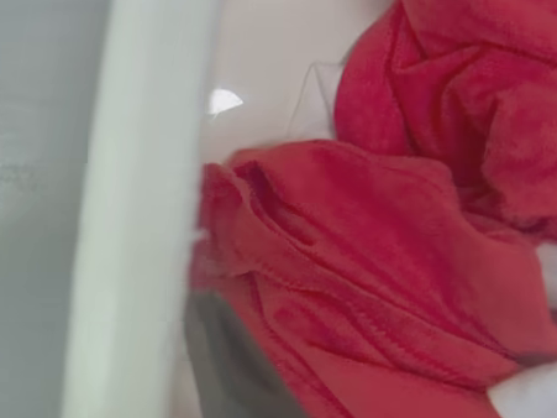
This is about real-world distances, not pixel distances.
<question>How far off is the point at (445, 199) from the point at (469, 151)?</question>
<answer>Close to 2.7 cm.</answer>
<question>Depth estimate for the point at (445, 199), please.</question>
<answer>About 18.6 cm.</answer>
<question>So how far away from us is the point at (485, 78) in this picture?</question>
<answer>Approximately 20.2 cm.</answer>
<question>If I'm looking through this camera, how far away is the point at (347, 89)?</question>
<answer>About 22.8 cm from the camera.</answer>
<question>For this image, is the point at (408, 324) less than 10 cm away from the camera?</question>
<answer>No</answer>
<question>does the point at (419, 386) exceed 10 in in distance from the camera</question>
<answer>No</answer>
